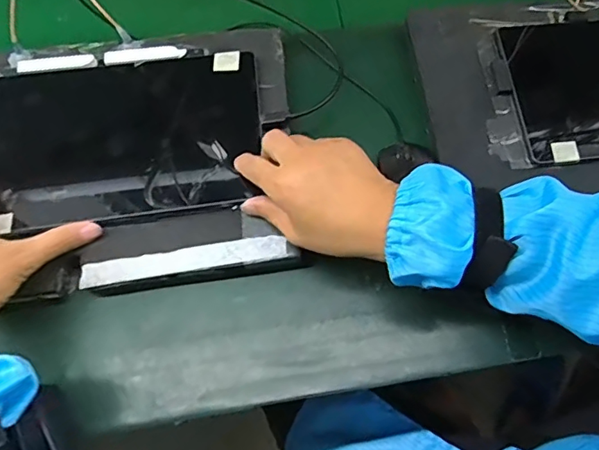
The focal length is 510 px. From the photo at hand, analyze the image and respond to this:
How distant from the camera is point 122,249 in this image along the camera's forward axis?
0.468 meters

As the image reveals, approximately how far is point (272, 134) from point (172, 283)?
15.5cm

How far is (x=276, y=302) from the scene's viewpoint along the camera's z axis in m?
0.459

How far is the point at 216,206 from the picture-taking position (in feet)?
1.539

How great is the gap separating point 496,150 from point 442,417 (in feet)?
2.295

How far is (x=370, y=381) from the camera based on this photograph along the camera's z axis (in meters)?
0.433

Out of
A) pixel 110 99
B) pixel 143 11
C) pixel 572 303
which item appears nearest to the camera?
pixel 572 303

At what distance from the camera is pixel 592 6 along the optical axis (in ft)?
1.696

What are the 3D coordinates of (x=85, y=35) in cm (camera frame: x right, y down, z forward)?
(-24.7, -22.3, 63.9)

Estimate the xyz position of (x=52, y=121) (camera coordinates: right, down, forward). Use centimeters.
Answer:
(-22.3, -9.6, 50.8)

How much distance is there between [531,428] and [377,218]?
0.780 meters

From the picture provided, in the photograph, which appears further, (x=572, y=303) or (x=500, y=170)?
(x=500, y=170)

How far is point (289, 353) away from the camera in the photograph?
44.8 centimetres

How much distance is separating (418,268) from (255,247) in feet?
0.515

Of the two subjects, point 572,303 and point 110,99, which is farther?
point 110,99

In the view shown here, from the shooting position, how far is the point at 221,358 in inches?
17.67

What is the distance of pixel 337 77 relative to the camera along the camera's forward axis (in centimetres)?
54.4

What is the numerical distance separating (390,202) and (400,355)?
0.451ft

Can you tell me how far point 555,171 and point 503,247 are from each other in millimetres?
157

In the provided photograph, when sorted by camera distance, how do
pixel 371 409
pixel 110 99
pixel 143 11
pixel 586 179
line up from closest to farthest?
1. pixel 586 179
2. pixel 110 99
3. pixel 371 409
4. pixel 143 11

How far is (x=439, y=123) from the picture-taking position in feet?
1.609

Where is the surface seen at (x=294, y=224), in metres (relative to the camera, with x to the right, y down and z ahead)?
(-0.002, -0.001, 0.411)

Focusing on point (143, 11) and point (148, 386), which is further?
point (143, 11)
